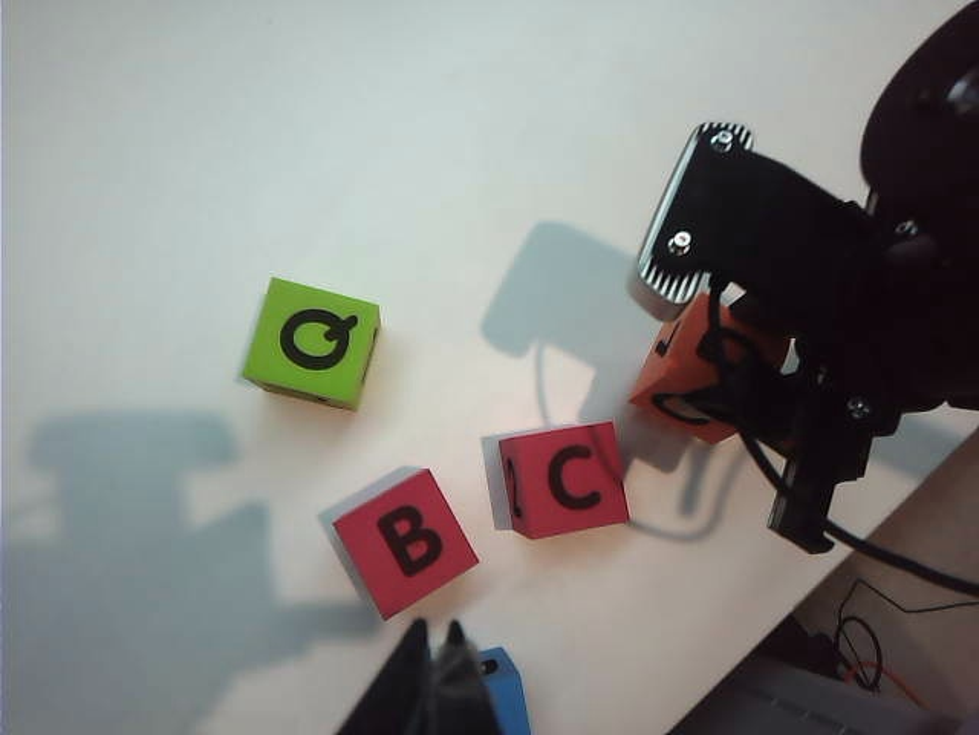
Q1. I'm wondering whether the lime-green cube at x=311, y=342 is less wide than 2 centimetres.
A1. Nope.

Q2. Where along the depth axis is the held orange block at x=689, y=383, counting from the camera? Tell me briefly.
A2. About 32.3 centimetres from the camera.

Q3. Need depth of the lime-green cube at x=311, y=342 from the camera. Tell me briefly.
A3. About 32.8 centimetres from the camera.

